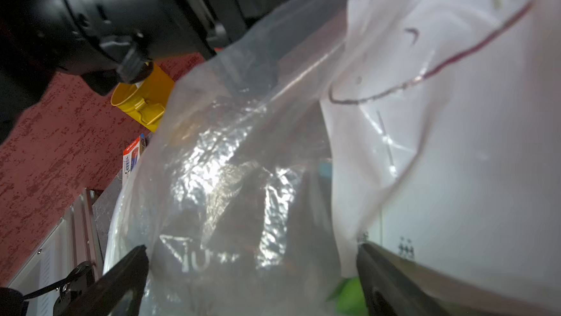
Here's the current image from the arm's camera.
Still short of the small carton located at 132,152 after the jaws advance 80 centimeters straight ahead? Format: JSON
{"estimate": false}
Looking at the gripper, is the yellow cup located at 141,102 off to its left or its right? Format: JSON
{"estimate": "left"}
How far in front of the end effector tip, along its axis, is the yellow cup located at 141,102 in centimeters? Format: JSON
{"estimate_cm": 24.6}
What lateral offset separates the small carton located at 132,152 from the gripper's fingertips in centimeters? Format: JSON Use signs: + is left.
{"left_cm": 24.7}
